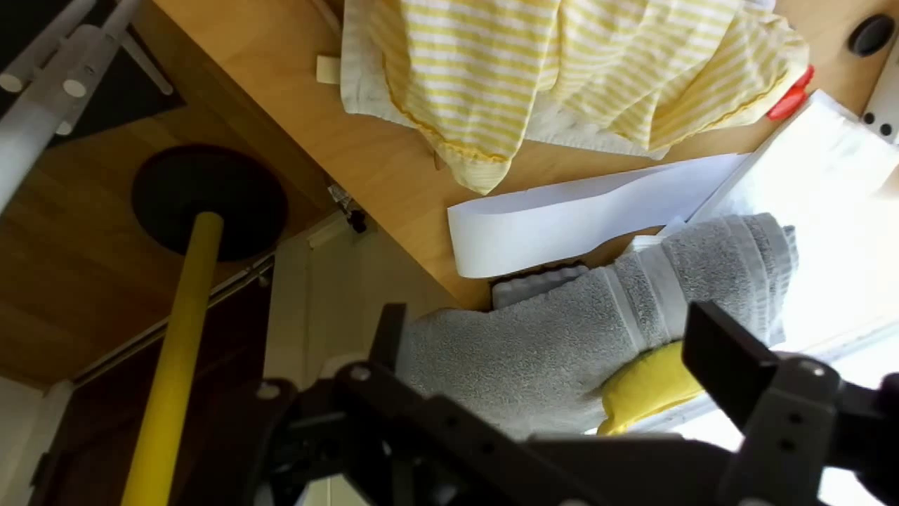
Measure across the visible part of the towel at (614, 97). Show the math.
Actual size ≈ 31.9 cm
Endpoints: (342, 97), (786, 97)
Apparent size = 786 - 342 = 444 px
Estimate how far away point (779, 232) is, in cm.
45.4
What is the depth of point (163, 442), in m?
0.709
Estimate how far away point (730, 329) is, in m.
0.136
